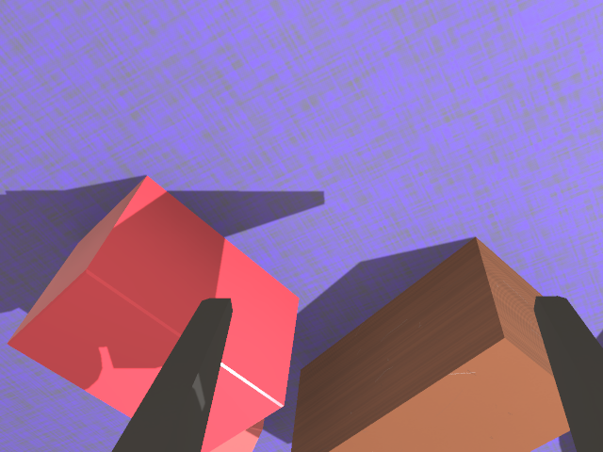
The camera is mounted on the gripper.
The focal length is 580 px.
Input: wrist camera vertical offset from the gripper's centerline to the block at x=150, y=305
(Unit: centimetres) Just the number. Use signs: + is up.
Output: -1.9
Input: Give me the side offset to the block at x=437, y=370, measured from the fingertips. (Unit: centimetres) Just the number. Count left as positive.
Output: -2.0
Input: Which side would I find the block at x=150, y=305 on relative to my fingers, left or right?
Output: left
